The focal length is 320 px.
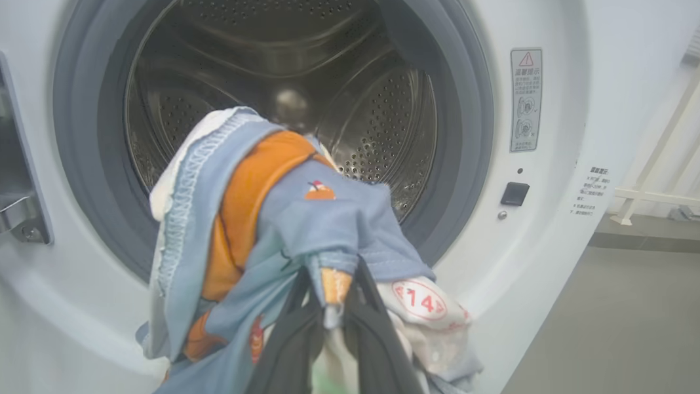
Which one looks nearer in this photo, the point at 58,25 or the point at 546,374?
the point at 58,25

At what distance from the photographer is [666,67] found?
10.21 inches

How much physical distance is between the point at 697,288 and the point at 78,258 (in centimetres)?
180.1

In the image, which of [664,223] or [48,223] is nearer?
[48,223]

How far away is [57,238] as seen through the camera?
242 millimetres

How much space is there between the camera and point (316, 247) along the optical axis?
8.3 centimetres

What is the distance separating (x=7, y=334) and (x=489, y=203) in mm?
441

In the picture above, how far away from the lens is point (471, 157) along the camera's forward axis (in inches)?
10.96

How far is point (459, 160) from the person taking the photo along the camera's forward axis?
0.28m

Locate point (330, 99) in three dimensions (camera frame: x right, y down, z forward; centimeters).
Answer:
(-3.4, -16.7, 58.1)

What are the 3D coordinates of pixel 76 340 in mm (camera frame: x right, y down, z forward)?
(-241, 126, 259)

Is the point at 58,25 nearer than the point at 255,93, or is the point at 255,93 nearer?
the point at 58,25

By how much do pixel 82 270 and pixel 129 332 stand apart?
0.07 meters

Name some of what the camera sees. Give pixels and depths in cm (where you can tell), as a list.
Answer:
- steel drum (289, 61)
- held clothes (289, 238): 8.9 cm

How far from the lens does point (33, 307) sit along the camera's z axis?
0.796 feet

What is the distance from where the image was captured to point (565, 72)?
26.0 centimetres

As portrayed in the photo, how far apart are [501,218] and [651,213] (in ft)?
5.82

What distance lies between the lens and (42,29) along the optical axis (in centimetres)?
19.4
